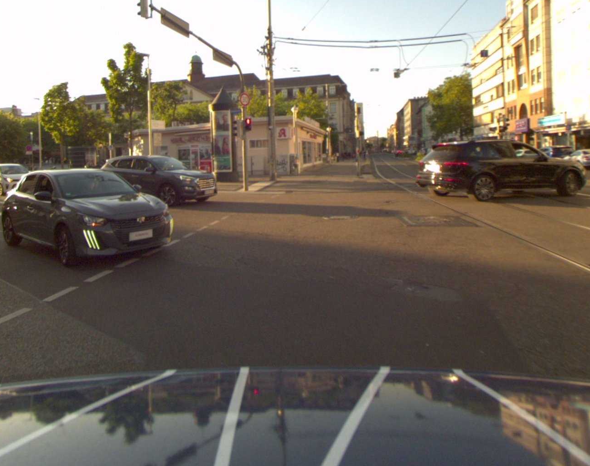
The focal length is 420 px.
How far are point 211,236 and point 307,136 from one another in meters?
30.1

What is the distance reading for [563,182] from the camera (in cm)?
1249

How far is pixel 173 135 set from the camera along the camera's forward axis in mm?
34077

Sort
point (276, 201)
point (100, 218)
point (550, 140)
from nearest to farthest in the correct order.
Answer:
point (100, 218) → point (276, 201) → point (550, 140)

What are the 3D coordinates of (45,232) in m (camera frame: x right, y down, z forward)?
(-3.92, 0.01, 6.13)

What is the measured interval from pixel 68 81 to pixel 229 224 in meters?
25.4

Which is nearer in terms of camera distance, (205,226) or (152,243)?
(152,243)

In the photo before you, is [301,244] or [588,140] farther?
[588,140]

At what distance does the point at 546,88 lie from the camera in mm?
43850

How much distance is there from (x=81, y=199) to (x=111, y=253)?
92.8 inches

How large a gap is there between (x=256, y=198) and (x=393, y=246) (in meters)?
9.12

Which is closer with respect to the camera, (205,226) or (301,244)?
(301,244)

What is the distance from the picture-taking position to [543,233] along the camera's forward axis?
851 centimetres

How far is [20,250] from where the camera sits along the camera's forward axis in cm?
774

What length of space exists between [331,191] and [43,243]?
12602 millimetres

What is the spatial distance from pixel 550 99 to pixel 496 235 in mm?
43590

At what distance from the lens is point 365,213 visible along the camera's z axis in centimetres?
1121

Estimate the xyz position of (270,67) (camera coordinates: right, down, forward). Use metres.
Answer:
(-1.48, -8.90, 21.35)

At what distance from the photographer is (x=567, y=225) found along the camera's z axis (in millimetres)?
9397

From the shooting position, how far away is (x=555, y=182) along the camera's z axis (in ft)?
41.0

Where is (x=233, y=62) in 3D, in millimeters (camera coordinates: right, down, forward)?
(-2644, -7036, 16187)

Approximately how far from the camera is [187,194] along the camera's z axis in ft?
40.1

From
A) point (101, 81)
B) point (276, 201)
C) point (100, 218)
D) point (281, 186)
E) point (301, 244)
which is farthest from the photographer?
point (101, 81)
